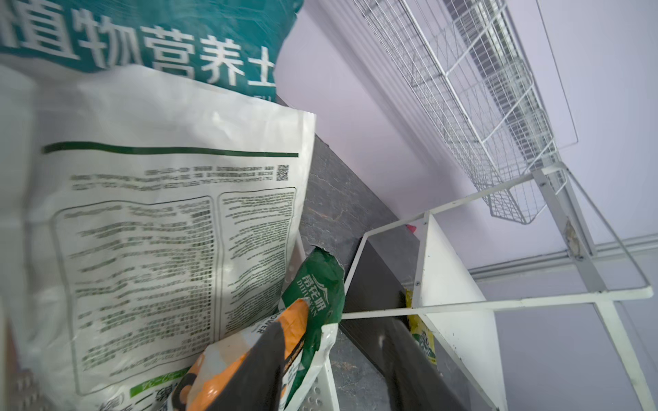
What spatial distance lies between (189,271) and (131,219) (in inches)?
2.09

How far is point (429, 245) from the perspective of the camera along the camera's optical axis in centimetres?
38.8

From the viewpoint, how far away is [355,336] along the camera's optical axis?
43.3 centimetres

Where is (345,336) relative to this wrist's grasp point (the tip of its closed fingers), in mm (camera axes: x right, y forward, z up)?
(26, 331, -181)

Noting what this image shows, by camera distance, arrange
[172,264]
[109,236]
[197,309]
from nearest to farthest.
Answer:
[109,236] → [172,264] → [197,309]

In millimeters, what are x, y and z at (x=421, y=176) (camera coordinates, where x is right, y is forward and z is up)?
(240, 618, 66)

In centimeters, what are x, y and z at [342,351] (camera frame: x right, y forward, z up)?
(1.9, 40.7, -24.7)

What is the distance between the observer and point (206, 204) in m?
0.158

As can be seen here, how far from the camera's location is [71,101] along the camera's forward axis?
3.74 inches

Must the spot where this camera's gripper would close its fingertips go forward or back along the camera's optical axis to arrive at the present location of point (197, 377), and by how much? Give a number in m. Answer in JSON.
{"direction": "forward", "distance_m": 0.054}

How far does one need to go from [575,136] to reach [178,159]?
2.157 feet

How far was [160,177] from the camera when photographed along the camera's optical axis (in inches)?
5.13

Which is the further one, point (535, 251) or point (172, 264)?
point (535, 251)

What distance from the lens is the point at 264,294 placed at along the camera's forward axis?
0.226m

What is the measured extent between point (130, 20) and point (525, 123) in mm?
584

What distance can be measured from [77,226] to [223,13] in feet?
0.521

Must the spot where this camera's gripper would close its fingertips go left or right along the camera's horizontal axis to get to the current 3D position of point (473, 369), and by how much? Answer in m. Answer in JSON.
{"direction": "right", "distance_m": 0.217}

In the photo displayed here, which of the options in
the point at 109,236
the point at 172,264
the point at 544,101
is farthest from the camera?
the point at 544,101

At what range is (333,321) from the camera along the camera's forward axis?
0.178 metres

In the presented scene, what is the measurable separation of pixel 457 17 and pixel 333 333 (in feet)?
1.561

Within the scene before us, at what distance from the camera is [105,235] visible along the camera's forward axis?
0.124 metres

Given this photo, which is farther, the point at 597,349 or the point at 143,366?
the point at 597,349

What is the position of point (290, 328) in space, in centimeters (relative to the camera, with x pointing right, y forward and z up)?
(-3.4, 18.8, -9.6)

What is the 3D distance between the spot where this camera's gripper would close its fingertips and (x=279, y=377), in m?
0.026

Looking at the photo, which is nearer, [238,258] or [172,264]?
[172,264]

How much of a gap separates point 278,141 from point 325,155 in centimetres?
38.0

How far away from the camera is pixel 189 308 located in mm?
174
